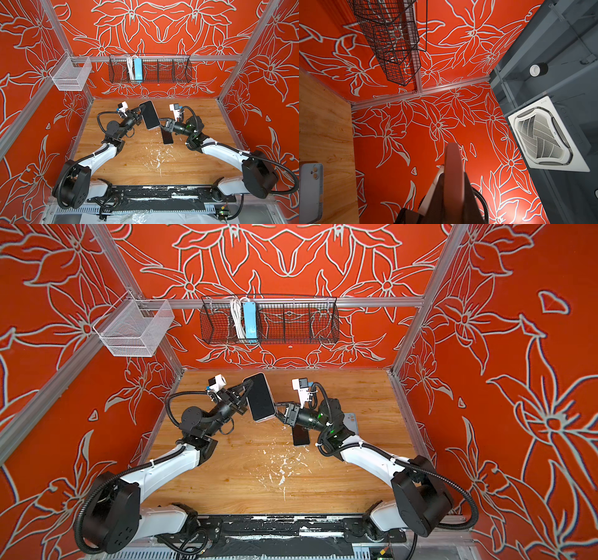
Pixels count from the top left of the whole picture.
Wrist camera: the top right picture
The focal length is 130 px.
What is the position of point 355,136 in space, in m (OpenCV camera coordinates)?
(-0.531, 0.129, 0.733)

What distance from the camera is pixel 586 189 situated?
2202 millimetres

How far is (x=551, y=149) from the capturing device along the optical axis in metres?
1.817

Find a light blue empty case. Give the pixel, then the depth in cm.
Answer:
(309, 190), 37.3 cm

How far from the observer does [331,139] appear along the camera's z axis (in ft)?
1.646

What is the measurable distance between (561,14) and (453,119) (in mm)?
2061

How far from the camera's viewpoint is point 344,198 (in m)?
0.506

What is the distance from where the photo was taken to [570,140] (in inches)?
61.38

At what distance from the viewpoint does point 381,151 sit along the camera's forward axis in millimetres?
731

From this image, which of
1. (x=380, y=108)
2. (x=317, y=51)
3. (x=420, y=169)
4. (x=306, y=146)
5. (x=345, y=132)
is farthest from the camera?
(x=380, y=108)

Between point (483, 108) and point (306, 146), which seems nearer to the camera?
point (306, 146)

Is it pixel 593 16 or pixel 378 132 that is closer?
pixel 378 132

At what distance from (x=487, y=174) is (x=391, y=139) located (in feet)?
2.001

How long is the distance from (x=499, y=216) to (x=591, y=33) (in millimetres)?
2571

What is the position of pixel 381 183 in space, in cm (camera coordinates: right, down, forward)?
(-35.7, 35.3, 68.7)

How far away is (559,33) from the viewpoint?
196.8 centimetres

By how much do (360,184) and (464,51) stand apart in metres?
0.840

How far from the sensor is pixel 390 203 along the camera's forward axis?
2.188 ft
